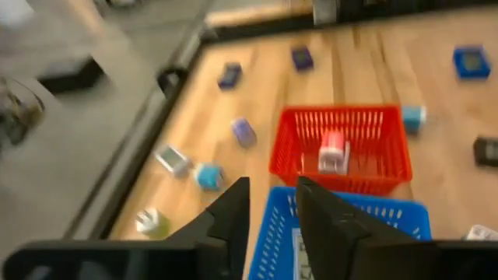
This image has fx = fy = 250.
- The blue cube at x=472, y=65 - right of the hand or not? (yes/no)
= Yes
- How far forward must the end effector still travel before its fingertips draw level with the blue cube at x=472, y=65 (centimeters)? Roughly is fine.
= 30
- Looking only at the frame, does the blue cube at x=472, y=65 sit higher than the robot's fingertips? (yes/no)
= Yes
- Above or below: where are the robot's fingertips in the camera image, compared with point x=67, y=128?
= Below
